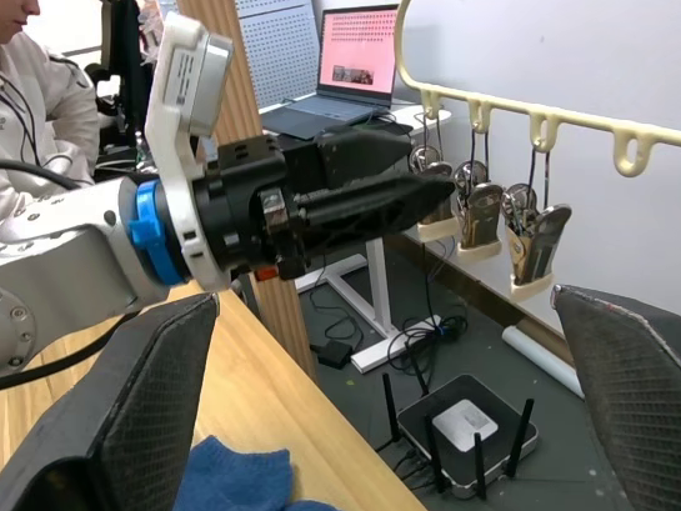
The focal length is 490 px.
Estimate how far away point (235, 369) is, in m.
0.444
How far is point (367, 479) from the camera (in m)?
0.333
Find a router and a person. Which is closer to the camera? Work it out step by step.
Router: at (465, 422), depth ~ 101.2 cm
Person: at (8, 68), depth ~ 89.6 cm
Compare the depths: 89.6 < 101.2
Closer: person
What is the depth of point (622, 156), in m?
0.155
